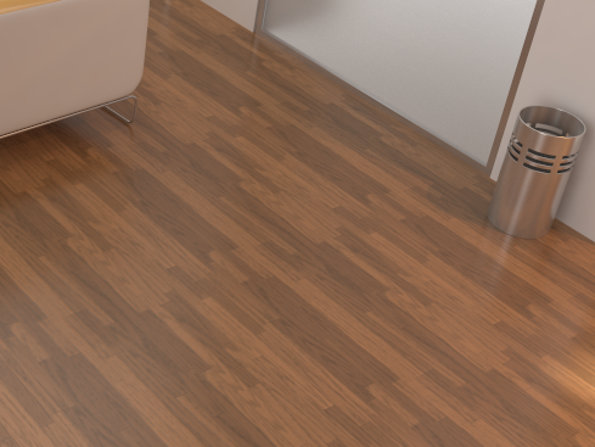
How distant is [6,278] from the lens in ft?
11.5

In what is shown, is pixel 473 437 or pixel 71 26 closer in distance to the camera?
pixel 473 437

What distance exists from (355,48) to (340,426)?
2.28 meters

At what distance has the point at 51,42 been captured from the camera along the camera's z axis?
3889 mm

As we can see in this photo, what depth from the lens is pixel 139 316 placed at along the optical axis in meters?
3.47

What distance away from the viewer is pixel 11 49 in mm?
3765

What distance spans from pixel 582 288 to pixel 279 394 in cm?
135

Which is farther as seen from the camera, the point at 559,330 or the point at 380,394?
the point at 559,330

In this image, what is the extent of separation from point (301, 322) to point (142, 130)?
4.29 feet

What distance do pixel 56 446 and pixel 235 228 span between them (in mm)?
1275

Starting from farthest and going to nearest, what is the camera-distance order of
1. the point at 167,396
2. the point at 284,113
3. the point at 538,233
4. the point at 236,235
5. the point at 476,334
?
the point at 284,113 > the point at 538,233 > the point at 236,235 > the point at 476,334 > the point at 167,396

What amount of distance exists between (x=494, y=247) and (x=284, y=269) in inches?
33.9

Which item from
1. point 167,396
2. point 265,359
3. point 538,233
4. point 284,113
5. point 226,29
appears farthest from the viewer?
point 226,29

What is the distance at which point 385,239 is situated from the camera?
13.4 feet

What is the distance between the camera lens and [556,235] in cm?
431

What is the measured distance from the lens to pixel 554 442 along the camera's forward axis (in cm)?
332

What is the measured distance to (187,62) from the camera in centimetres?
507

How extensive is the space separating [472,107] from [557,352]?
1.29 m

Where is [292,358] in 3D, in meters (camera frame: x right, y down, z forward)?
(-0.02, 0.43, 3.43)

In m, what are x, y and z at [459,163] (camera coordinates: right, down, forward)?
(0.68, -0.25, 4.67)

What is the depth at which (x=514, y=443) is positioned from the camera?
329 centimetres

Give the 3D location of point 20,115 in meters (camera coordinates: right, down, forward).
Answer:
(-1.03, -0.40, 3.95)

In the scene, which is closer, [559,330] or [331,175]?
[559,330]
